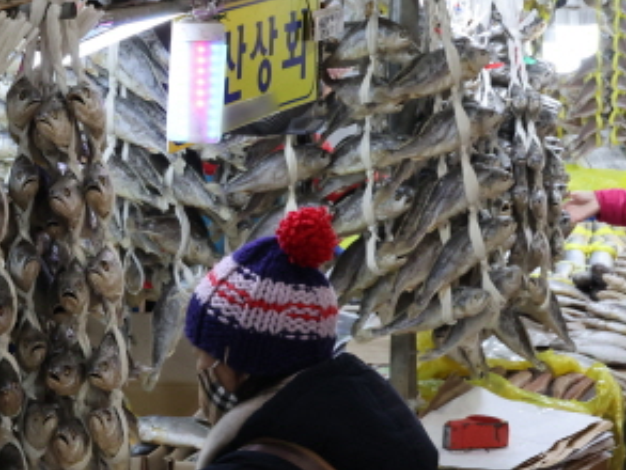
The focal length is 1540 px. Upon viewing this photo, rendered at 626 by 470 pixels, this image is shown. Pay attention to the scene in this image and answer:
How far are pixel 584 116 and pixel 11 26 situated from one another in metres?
6.06

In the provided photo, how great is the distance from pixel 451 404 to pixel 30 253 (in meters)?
2.62

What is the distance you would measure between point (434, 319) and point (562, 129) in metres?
4.05

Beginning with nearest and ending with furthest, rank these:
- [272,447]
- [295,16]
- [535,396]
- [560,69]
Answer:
[272,447]
[295,16]
[535,396]
[560,69]

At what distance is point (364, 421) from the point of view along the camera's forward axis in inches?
101

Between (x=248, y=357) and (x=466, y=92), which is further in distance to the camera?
(x=466, y=92)

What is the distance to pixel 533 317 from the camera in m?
5.00

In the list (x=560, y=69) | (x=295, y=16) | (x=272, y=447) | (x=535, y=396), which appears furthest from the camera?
(x=560, y=69)

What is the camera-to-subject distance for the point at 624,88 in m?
7.93

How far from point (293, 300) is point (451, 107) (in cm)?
182

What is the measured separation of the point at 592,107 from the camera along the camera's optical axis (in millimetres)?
8091

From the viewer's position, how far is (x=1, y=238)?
2.36 m

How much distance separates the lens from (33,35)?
2479mm

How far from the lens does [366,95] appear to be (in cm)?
421

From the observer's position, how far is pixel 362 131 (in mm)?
4279

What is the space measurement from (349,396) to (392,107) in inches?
70.5

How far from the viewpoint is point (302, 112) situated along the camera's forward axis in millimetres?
4234

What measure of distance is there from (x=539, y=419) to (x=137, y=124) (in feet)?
5.49

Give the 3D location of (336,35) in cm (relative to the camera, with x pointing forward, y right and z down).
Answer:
(422, 6, -55)

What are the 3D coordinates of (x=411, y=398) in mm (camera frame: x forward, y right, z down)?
(4788, 305, 507)

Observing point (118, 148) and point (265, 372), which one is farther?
point (118, 148)

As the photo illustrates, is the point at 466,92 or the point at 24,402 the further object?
the point at 466,92

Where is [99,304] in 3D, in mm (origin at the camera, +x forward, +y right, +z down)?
(2618, -357, 116)
